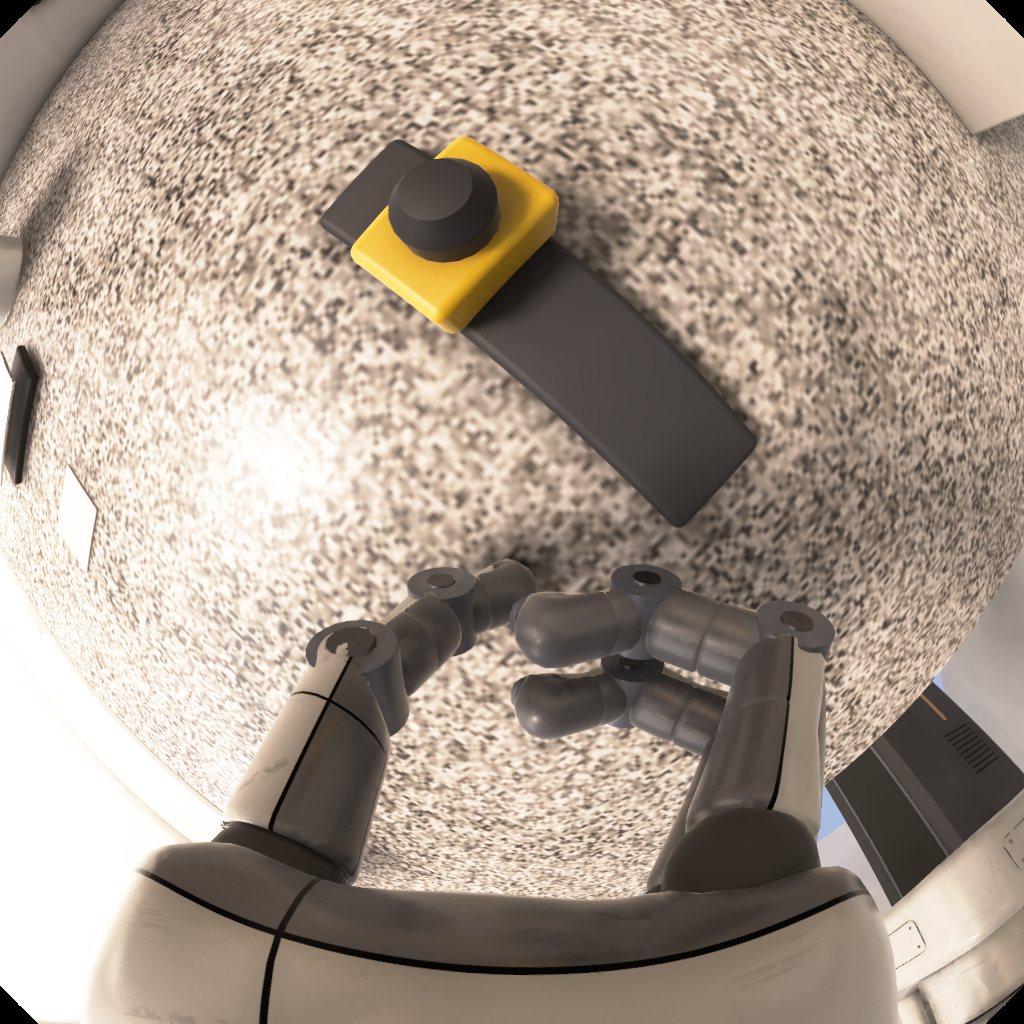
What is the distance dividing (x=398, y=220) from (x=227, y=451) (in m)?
0.107

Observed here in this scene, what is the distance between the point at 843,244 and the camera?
3.70 inches

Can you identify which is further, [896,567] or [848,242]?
[896,567]

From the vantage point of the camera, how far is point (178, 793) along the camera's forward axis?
1614 millimetres

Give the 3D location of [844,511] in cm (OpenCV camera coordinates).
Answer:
(12.1, 0.0, 12.0)

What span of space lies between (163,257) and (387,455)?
0.444ft

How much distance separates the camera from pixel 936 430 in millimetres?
108

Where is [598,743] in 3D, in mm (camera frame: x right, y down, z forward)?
(35, 94, 151)

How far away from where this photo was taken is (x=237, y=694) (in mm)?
158

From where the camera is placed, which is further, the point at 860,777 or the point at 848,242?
the point at 860,777

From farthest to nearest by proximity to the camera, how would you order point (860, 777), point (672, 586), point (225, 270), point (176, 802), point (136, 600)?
point (176, 802) → point (860, 777) → point (136, 600) → point (225, 270) → point (672, 586)

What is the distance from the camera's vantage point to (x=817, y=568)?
4.96 inches

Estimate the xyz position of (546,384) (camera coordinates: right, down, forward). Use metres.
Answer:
(0.009, -0.032, 0.103)

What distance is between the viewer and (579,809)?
0.538ft

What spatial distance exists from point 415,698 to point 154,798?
3.590 m

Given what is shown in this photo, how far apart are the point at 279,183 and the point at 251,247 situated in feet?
0.084

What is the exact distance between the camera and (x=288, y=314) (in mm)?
113

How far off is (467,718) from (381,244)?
15.7 cm

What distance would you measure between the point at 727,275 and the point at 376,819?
11.25 inches

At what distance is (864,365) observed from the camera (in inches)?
4.15

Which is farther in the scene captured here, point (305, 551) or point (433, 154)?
point (305, 551)

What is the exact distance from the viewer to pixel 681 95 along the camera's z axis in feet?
0.276

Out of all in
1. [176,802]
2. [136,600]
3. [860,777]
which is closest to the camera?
[136,600]
